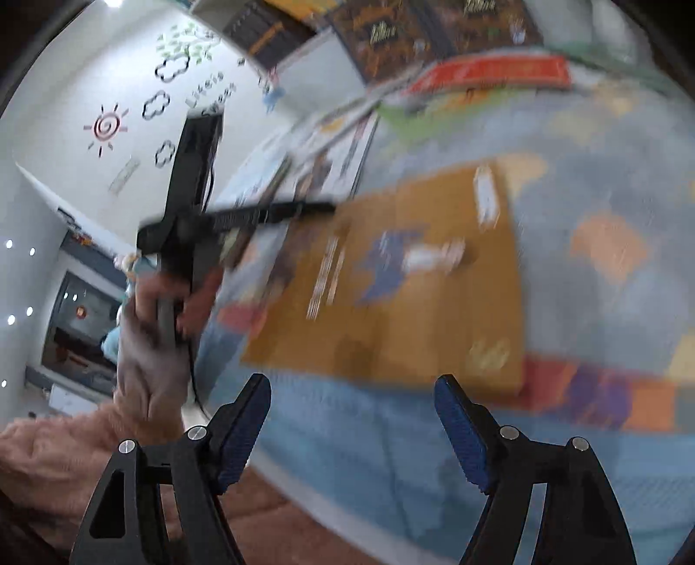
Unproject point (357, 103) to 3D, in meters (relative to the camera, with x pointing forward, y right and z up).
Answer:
(0.389, 0.015, 0.377)

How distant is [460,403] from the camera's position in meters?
0.09

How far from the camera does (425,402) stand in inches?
5.55

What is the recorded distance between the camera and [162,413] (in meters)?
0.24

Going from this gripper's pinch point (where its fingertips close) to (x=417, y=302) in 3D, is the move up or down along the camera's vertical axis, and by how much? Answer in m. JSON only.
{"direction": "up", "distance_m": 0.040}

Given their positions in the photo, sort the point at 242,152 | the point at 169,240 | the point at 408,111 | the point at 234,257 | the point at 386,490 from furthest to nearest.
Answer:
the point at 242,152
the point at 234,257
the point at 408,111
the point at 169,240
the point at 386,490

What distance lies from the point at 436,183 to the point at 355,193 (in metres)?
0.09

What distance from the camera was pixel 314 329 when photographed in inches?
8.40

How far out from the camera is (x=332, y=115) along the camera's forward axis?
17.21 inches

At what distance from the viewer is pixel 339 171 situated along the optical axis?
0.30 metres

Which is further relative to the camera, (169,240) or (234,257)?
(234,257)

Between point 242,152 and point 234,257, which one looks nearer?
point 234,257

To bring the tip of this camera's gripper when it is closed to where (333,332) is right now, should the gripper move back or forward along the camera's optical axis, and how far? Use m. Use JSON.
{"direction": "forward", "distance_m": 0.071}

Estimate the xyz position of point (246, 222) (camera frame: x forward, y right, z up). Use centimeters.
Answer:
(18.6, -7.8, 6.4)

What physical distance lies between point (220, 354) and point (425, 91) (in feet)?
1.44

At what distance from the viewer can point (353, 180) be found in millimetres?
272

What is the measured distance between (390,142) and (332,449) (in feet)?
1.02

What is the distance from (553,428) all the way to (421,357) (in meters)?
0.09

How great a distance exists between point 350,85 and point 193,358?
0.75 metres

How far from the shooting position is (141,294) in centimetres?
19.8

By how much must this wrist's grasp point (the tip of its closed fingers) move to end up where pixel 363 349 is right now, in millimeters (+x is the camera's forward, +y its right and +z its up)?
(48, 8, 8)

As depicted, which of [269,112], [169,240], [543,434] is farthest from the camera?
[269,112]

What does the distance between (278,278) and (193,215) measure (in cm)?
12.1

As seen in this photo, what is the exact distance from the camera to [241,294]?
316 millimetres

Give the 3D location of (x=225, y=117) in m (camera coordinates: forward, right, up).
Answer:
(1.449, -0.916, 1.407)

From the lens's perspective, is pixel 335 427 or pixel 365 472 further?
pixel 335 427

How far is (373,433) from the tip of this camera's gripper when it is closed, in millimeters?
47
